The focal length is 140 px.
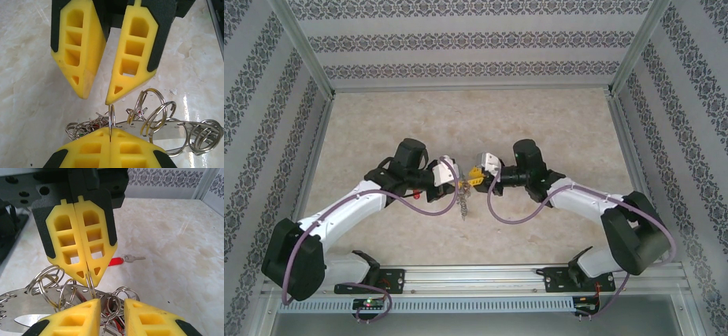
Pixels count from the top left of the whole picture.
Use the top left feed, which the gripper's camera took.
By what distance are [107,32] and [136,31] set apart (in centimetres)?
5.3

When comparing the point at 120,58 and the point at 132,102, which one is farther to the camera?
the point at 132,102

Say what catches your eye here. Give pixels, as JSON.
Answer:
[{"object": "keyring", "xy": [164, 126]}]

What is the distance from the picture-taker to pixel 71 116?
26.2cm

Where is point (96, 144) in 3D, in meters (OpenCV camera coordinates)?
(-0.007, 0.031, 0.072)

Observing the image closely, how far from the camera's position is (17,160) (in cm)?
23.5

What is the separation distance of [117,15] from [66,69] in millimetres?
67

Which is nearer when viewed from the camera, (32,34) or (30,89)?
(30,89)

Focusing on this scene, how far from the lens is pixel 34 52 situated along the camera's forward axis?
358 millimetres

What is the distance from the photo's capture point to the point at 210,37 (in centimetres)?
31.4

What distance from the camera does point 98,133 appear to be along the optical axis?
0.082 meters

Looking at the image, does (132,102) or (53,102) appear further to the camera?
(53,102)

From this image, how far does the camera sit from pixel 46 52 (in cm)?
35.3

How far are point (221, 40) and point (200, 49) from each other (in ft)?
0.181

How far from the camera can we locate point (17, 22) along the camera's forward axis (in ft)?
1.419

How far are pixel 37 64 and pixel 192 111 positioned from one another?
351mm

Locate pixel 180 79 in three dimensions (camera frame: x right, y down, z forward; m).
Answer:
(0.140, -0.010, 0.272)

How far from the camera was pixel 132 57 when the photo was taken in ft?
0.261
